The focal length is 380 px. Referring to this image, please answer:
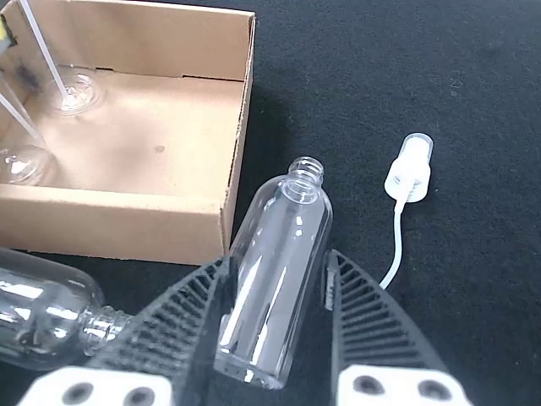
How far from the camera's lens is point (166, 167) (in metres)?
0.232

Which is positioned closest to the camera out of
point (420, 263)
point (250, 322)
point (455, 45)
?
point (250, 322)

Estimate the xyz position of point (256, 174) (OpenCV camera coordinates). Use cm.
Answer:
(-0.6, -1.5, 23.4)

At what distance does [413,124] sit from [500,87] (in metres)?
0.085

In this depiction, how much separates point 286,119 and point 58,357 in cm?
18.8

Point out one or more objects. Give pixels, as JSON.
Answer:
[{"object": "open-necked clear bottle", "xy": [283, 236]}]

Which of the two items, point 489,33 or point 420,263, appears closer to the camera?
point 420,263

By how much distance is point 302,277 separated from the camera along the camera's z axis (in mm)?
164

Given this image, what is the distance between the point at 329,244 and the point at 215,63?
0.146 m

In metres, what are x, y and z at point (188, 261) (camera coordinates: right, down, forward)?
(-0.039, 0.032, 0.193)

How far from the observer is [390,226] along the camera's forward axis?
216 mm

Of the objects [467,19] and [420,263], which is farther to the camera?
[467,19]

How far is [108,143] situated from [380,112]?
18.3cm

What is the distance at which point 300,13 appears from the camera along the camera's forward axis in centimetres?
33.7

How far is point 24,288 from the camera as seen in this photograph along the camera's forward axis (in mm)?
146

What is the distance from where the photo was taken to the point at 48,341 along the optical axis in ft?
0.466

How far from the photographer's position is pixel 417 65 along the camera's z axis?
301 mm

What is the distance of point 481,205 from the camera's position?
226mm
